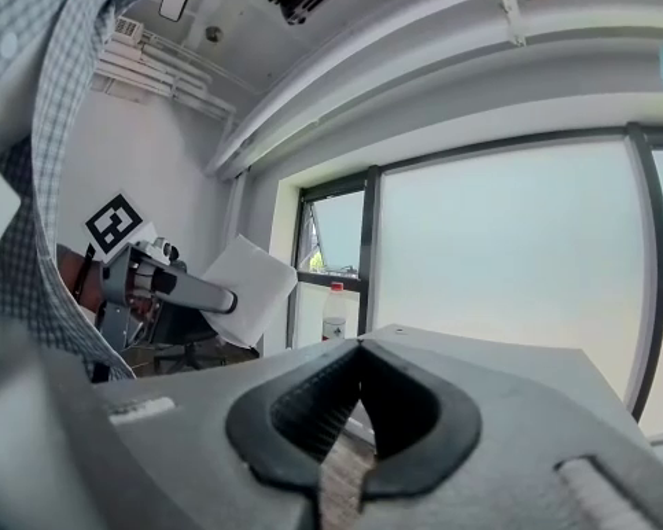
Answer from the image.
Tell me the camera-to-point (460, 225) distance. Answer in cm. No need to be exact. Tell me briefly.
From the lens, point (460, 225) is about 104 cm away.
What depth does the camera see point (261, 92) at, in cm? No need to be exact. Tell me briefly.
Along the camera's viewing axis, point (261, 92) is 212 cm out.
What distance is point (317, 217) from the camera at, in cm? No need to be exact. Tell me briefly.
The camera is separated from point (317, 217) by 201 cm.
